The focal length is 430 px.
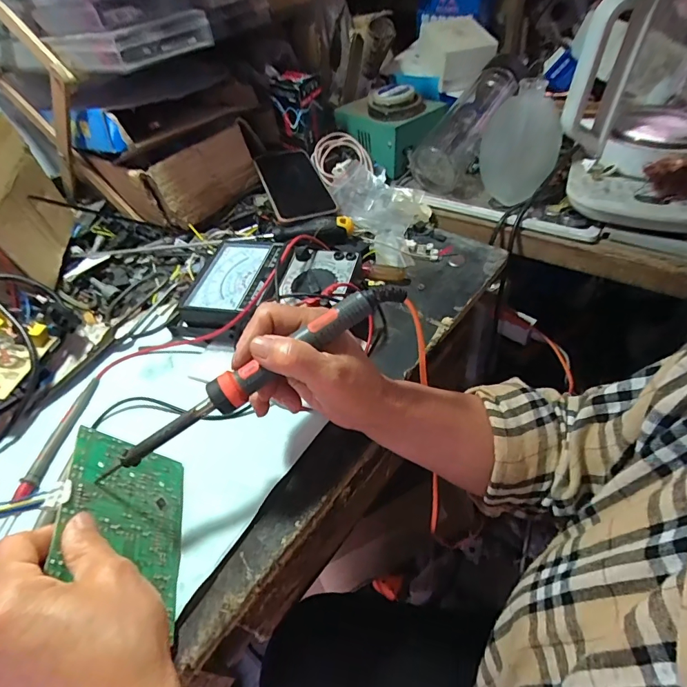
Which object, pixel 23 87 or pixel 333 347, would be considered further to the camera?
pixel 23 87

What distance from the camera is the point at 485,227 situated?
0.546 m

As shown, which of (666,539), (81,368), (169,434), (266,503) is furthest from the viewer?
(81,368)

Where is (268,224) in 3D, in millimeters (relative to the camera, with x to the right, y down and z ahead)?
(-98, -156, 565)

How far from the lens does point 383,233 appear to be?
53.6 cm

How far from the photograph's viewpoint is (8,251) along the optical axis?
44.5cm

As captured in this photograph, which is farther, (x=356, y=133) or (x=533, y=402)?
(x=356, y=133)

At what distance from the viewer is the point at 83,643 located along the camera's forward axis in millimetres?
188

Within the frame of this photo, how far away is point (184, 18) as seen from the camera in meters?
0.421

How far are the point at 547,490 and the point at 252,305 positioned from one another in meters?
0.301

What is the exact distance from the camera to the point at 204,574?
0.981 ft

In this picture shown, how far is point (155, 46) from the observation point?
0.426m

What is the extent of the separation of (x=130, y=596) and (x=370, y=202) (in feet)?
1.620

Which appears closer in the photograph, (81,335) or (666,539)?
(666,539)

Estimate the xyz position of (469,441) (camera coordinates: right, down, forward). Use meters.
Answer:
(0.099, 0.077, 0.340)

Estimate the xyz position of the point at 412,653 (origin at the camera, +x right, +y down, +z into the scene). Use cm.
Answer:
(6.9, 31.3, 43.6)

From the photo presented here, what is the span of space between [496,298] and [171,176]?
0.454 meters

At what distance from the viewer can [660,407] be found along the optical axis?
269 millimetres

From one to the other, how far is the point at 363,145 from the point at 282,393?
46.8cm

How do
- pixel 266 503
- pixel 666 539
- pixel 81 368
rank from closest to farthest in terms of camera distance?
pixel 666 539
pixel 266 503
pixel 81 368

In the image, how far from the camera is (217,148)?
1.793ft

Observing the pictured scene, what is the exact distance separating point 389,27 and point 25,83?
20.46 inches

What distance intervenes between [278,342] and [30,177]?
1.373 ft
